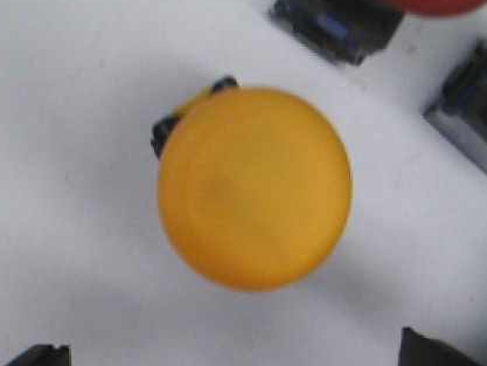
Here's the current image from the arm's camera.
Question: How broad is the yellow button at pixel (255, 171)?
Options: 6 cm | 4 cm
Answer: 4 cm

